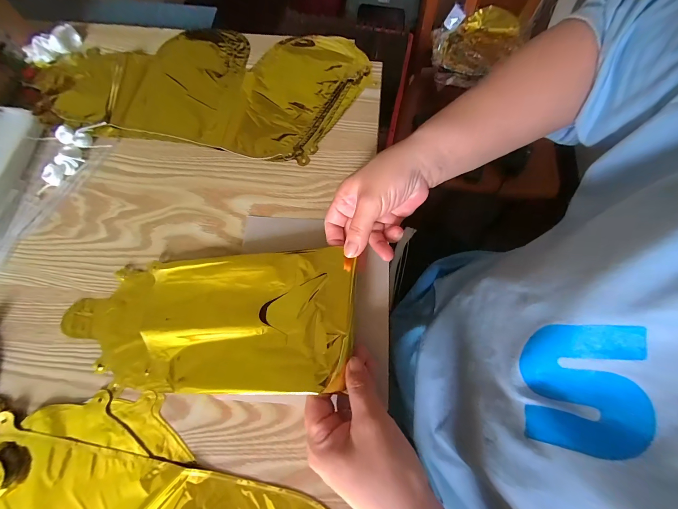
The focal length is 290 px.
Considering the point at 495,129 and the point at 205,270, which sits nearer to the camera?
the point at 495,129

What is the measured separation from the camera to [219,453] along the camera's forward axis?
0.871 ft

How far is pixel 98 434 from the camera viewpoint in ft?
0.887

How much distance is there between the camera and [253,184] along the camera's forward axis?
35.4 cm

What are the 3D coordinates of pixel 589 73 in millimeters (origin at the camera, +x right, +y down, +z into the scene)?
(213, -154, 246)

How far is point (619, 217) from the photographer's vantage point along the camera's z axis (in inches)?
7.63

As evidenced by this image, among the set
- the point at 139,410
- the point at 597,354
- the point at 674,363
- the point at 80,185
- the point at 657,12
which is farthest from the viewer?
the point at 80,185

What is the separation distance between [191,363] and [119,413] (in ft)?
0.272

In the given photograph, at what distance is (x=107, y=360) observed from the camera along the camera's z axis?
29.2cm

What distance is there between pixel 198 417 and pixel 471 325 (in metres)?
0.284

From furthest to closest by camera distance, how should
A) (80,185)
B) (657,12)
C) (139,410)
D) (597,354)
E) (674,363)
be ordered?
(80,185), (139,410), (657,12), (597,354), (674,363)

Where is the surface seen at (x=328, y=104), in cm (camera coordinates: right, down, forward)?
(-1.4, -20.0, 38.6)

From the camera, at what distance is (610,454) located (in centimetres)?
15.0

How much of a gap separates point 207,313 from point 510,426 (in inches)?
10.81

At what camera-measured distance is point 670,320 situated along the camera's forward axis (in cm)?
14.5

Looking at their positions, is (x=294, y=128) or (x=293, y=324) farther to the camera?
(x=294, y=128)

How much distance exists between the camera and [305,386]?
237 millimetres

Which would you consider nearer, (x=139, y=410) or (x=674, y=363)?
(x=674, y=363)

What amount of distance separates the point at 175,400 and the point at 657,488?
340mm

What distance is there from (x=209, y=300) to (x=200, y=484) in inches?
6.35

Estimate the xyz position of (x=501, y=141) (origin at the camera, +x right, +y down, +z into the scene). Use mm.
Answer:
(154, -107, 274)

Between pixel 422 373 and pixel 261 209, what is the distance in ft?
0.911

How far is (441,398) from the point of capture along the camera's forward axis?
1.026 ft
